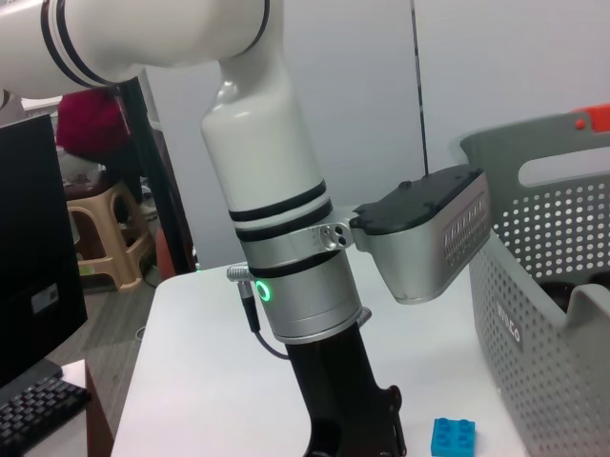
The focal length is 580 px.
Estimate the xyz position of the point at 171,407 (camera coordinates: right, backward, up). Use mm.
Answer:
(-134, -556, -168)

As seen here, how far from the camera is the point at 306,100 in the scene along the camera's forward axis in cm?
86.3

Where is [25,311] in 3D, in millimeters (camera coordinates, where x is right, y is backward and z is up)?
(-424, -866, -118)

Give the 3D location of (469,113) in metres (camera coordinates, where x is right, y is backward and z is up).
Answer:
(0.237, -0.868, 0.178)

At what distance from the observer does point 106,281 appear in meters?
2.78

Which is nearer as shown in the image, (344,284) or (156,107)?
(344,284)

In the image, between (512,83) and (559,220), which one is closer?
(559,220)

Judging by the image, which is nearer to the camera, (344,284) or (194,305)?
(344,284)

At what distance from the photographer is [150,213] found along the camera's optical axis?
3.16 m

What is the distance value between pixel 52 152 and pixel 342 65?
0.45 meters

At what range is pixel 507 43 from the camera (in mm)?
815

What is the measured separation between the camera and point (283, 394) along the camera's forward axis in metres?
0.54

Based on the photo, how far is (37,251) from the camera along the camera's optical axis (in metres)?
0.87

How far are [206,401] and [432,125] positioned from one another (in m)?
0.54

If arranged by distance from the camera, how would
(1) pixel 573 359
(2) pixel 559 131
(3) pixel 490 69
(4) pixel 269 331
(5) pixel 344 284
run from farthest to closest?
(3) pixel 490 69 > (4) pixel 269 331 > (2) pixel 559 131 > (5) pixel 344 284 > (1) pixel 573 359

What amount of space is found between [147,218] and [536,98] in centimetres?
260.9

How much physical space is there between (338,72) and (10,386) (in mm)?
741

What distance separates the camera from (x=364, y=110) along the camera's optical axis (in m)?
0.87

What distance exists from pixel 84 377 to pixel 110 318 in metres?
1.49

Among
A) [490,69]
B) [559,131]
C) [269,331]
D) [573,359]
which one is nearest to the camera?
[573,359]

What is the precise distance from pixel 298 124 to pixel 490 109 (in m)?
0.60

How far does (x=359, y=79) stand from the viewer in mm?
852

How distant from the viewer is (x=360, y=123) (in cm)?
87.9
